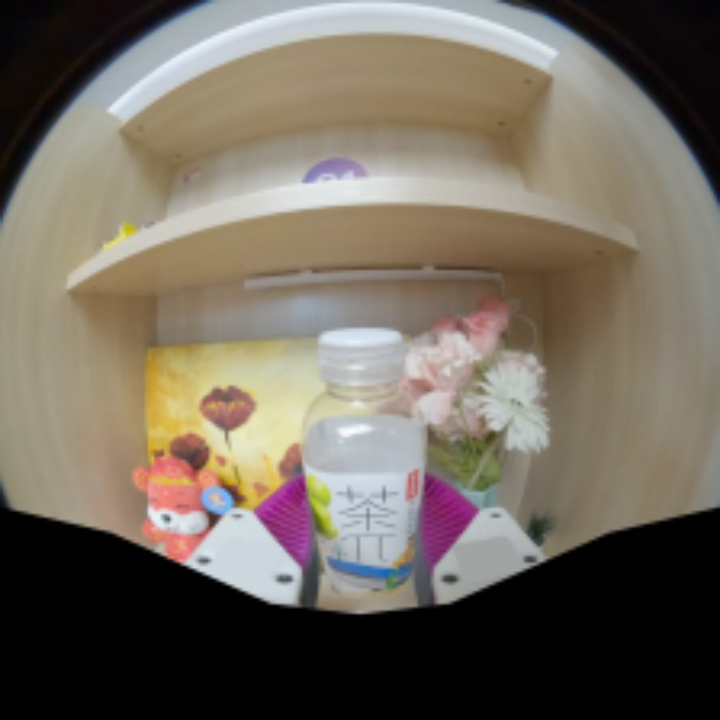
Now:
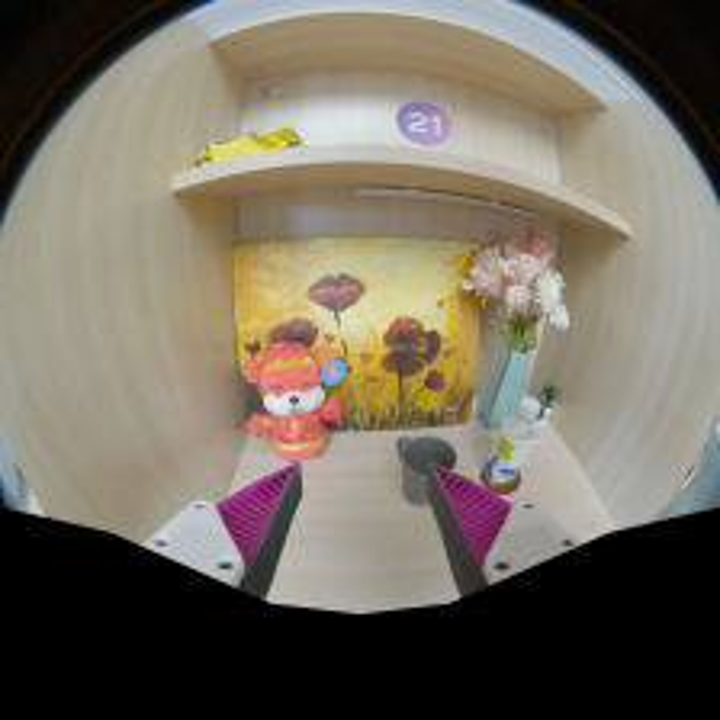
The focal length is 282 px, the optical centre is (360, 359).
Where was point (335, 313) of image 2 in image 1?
[226, 432]
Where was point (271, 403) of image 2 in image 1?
[152, 515]
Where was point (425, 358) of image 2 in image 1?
hidden
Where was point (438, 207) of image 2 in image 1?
[354, 291]
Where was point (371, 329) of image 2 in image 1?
[264, 455]
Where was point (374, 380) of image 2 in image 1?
hidden
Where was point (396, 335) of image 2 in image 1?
[294, 466]
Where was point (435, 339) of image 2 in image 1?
hidden
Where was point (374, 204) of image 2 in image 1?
[275, 298]
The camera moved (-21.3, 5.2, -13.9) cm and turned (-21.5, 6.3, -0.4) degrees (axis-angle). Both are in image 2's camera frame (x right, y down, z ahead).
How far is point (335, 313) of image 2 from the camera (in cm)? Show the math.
In image 1: (226, 432)
Lens distortion: too large to triangulate
Depth ≈ 53.2 cm
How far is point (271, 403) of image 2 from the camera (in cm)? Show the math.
In image 1: (152, 515)
Lens distortion: too large to triangulate
Depth ≈ 46.1 cm
